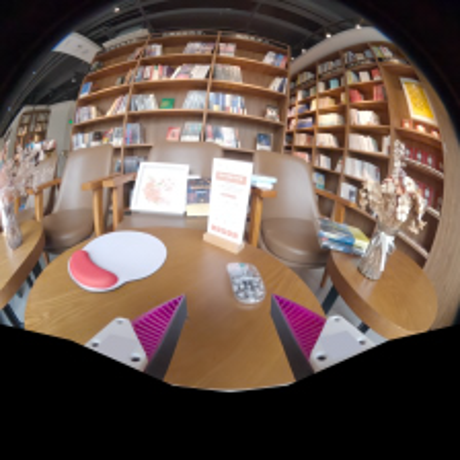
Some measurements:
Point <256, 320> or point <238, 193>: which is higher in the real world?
point <238, 193>

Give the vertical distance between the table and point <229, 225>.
58 mm

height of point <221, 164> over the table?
204 mm

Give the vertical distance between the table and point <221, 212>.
85 mm

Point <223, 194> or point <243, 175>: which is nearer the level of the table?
point <223, 194>

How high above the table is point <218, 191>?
137 mm

